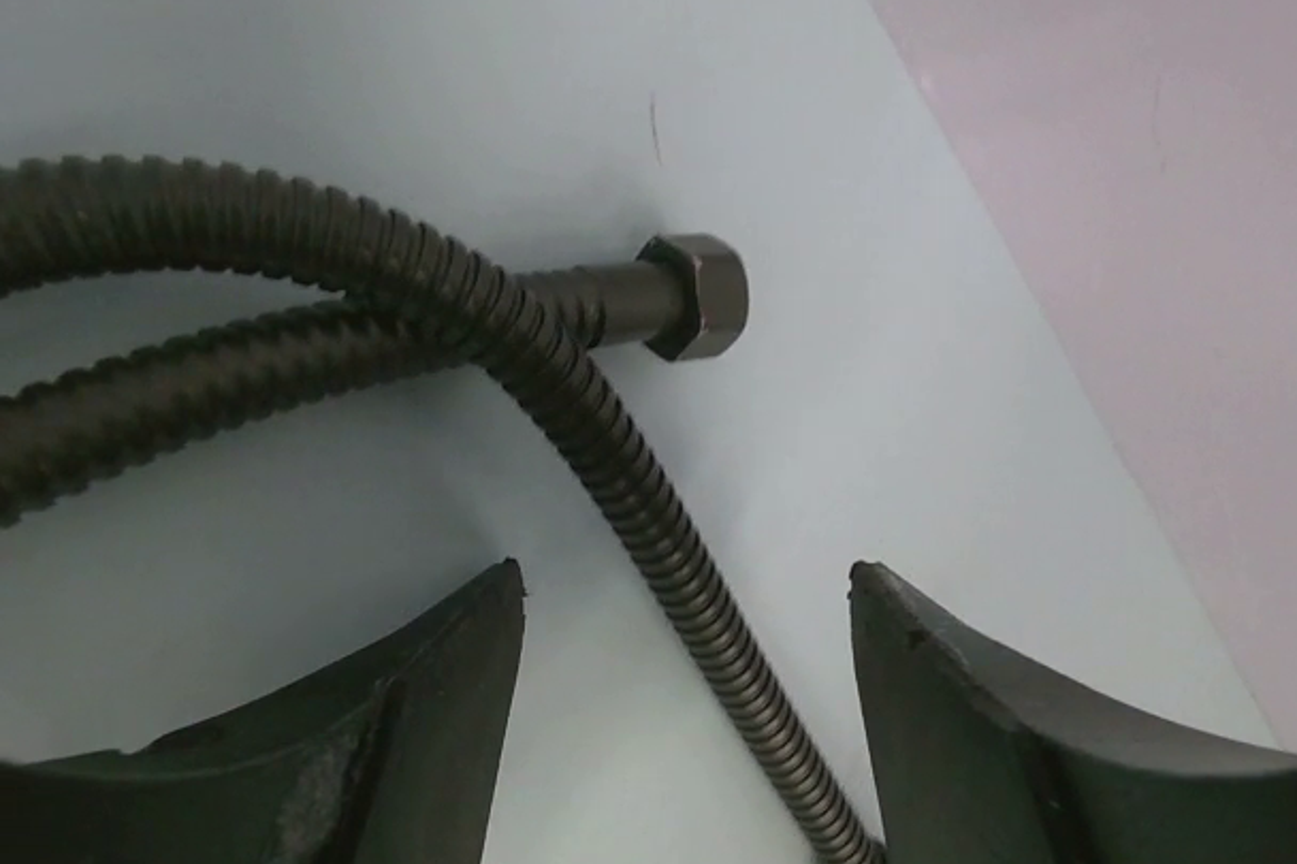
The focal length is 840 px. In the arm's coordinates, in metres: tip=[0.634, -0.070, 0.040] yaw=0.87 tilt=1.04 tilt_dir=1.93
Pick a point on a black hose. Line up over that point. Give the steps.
Black hose: at (77, 216)
Going straight down, the gripper lands at: (633, 575)
Gap right in the picture: about -0.087 m
Gap up in the picture: about 0.050 m
Picture right, in the arm's axes = (cos(yaw), sin(yaw)) = (cos(0.87), sin(0.87)) = (0.645, 0.764)
Picture up, in the arm's axes = (-sin(yaw), cos(yaw)) = (-0.764, 0.645)
Move = gap right * picture right + gap up * picture up = -0.087 * (0.645, 0.764) + 0.050 * (-0.764, 0.645) = (-0.094, -0.034) m
New position = tip + move = (0.634, -0.070) + (-0.094, -0.034) = (0.540, -0.104) m
Length of the move = sqrt((-0.094)^2 + (-0.034)^2) = 0.100 m
Already lined up (within 0.02 m)? 0.100 >= 0.02, so no
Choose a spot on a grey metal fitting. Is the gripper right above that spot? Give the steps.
Grey metal fitting: at (709, 269)
Going straight down, the gripper lands at: (633, 575)
Gap right in the picture: about 0.011 m
Gap up in the picture: about 0.058 m
Picture right, in the arm's axes = (cos(yaw), sin(yaw)) = (cos(0.87), sin(0.87)) = (0.645, 0.764)
Picture up, in the arm's axes = (-sin(yaw), cos(yaw)) = (-0.764, 0.645)
Move = gap right * picture right + gap up * picture up = 0.011 * (0.645, 0.764) + 0.058 * (-0.764, 0.645) = (-0.037, 0.046) m
New position = tip + move = (0.634, -0.070) + (-0.037, 0.046) = (0.597, -0.024) m
Length of the move = sqrt((-0.037)^2 + 0.046^2) = 0.059 m
Lined up (within 0.02 m)? 0.059 >= 0.02, so no
